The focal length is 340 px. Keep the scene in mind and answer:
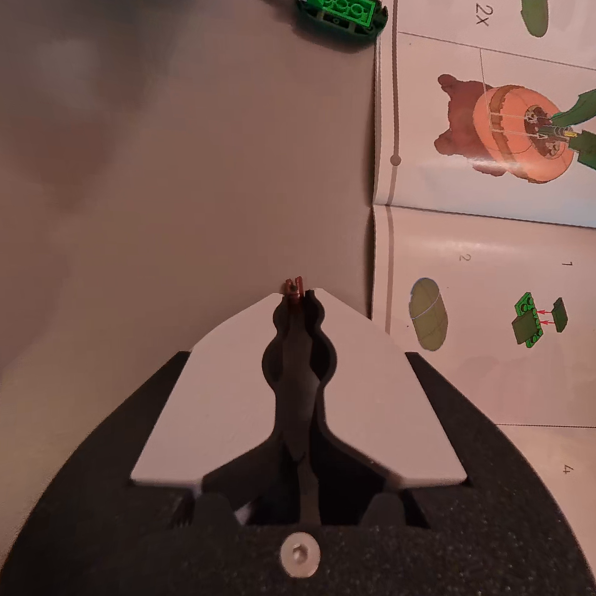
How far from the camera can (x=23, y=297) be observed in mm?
137

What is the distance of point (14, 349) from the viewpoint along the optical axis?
0.132 meters

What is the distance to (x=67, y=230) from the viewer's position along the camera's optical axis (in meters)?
0.145

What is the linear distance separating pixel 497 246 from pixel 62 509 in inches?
7.13

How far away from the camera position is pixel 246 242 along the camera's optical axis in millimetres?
152

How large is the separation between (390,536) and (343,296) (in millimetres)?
110

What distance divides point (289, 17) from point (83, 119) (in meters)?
0.111

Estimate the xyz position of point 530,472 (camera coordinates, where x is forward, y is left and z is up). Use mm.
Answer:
(61, -45, -34)

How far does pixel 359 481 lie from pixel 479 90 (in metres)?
0.198

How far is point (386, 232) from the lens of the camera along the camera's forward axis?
0.510 ft

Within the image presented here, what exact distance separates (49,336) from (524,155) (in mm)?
225

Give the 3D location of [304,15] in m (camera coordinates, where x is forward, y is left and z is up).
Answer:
(0.177, -0.003, 0.138)

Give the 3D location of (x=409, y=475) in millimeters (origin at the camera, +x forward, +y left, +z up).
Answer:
(61, -21, -34)

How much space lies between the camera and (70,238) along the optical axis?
0.144 m

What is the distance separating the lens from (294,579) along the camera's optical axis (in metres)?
0.044

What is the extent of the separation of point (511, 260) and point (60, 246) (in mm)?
200

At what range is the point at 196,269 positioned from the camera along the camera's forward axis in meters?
0.147

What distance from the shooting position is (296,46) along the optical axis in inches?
6.97
